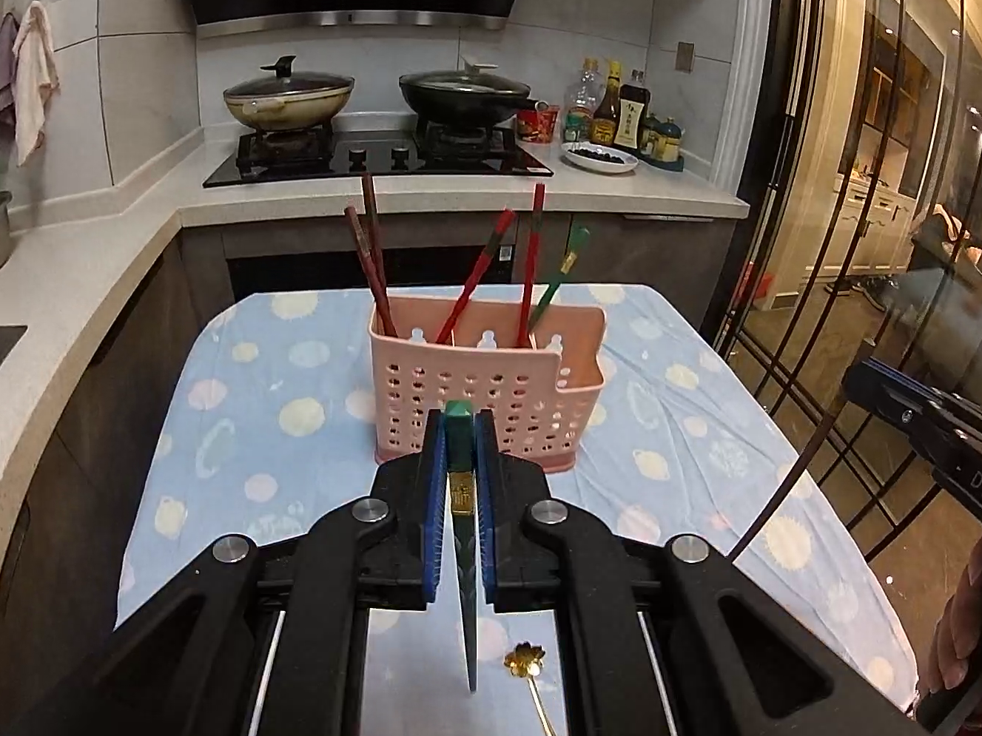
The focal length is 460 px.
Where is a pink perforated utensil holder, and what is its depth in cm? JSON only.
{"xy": [485, 386], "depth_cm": 33.1}
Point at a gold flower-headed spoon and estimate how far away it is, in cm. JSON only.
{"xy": [526, 663], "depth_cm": 23.9}
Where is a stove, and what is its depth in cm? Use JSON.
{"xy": [378, 157], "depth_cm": 101.1}
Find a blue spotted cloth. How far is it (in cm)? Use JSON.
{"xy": [282, 416], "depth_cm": 42.3}
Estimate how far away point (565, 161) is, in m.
1.111
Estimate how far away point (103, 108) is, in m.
0.595
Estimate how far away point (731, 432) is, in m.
0.441
